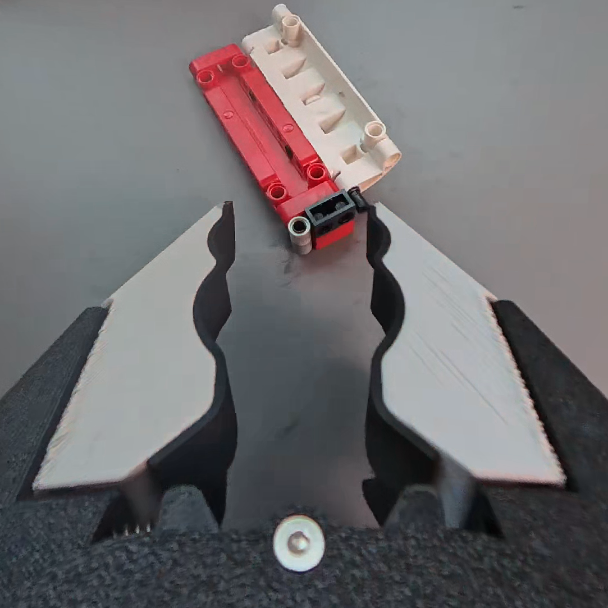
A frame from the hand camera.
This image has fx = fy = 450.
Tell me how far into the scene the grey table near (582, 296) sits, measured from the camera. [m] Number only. 0.163
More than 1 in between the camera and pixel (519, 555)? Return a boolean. True
